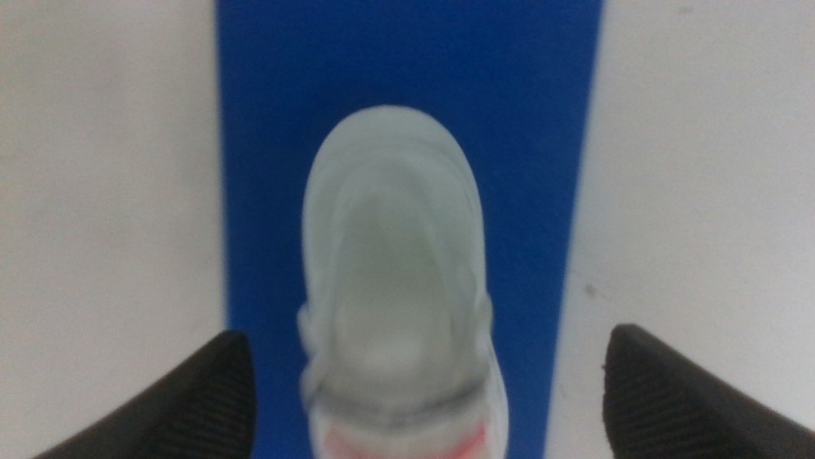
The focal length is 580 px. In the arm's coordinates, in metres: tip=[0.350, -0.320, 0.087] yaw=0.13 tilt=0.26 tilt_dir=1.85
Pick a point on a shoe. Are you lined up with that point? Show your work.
Shoe: at (396, 293)
Going straight down, the gripper lands at: (432, 316)
Gap right in the image: about -0.009 m
Gap up in the image: about 0.007 m
Image right, in the arm's axes = (cos(yaw), sin(yaw)) = (cos(0.13), sin(0.13)) = (0.992, 0.130)
Image up, in the arm's axes = (-sin(yaw), cos(yaw)) = (-0.130, 0.992)
Move = gap right * image right + gap up * image up = -0.009 * (0.992, 0.130) + 0.007 * (-0.130, 0.992) = (-0.010, 0.006) m
Target = tip + move = (0.350, -0.320) + (-0.010, 0.006) = (0.340, -0.314) m
Length of the move = sqrt((-0.010)^2 + 0.006^2) = 0.012 m
Lined up (within 0.02 m)? 0.012 < 0.02, so yes
